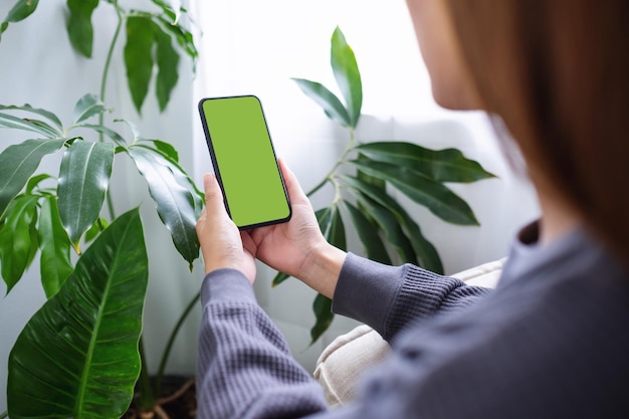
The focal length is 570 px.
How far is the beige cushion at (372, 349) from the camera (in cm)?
72.9
